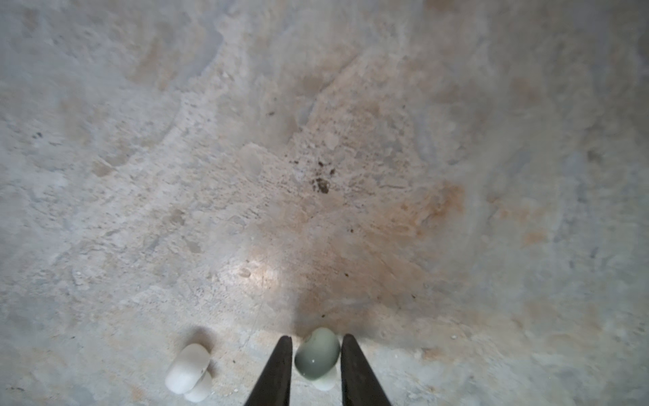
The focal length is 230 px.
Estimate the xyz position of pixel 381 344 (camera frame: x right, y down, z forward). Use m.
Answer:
(0.030, 0.054, 0.101)

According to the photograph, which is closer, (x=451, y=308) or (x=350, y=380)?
(x=350, y=380)

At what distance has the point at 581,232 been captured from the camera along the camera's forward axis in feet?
0.267

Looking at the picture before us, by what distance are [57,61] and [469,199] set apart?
157 mm

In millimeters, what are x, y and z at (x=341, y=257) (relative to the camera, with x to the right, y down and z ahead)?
(11, 16, 92)

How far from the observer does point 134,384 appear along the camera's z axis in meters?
0.123

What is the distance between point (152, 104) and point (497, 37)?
11.7cm

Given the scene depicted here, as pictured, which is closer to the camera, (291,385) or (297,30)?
(297,30)

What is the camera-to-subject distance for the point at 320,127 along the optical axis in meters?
0.080

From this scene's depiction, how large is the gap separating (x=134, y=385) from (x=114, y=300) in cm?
5.0

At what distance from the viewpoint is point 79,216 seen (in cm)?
9.9

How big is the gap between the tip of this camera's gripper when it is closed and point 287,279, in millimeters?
28

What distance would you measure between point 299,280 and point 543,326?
3.95 inches

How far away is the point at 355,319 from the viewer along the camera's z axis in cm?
9.9

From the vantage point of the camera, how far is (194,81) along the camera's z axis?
8.0 cm

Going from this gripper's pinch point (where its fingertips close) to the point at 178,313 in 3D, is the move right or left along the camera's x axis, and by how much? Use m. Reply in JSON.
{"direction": "left", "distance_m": 0.065}

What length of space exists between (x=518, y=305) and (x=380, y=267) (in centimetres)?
5.7

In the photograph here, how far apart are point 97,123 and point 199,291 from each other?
0.074 metres

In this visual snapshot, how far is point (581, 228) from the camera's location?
81mm

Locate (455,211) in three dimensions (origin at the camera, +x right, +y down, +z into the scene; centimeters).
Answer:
(5.2, -0.1, 8.4)

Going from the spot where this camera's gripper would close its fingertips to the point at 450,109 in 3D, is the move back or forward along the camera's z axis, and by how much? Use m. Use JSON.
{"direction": "back", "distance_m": 0.020}

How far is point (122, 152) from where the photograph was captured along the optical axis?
90mm

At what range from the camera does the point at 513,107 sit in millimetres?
73

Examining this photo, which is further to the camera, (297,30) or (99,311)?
(99,311)

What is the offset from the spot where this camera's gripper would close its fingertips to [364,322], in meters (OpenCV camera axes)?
(0.021, -0.007, 0.004)
